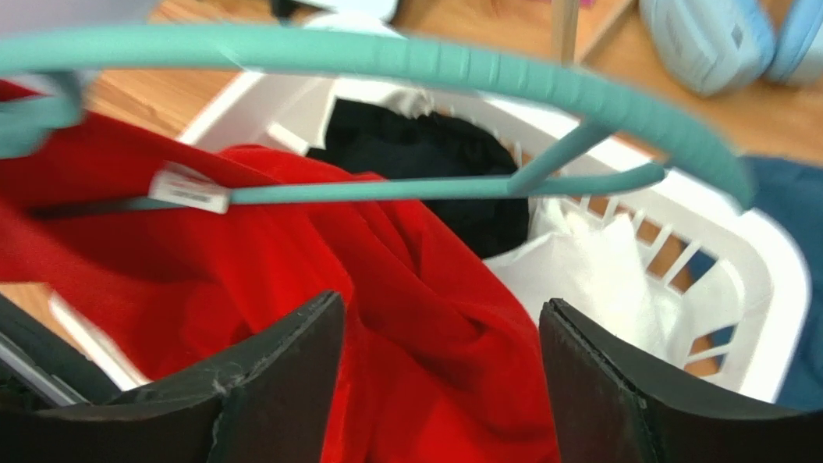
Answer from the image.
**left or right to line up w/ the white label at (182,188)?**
Left

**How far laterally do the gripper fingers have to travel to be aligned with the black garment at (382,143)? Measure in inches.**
Left by 1.7 in

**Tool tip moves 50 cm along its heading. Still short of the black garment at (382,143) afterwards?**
No

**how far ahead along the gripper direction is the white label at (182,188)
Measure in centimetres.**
4.5 cm

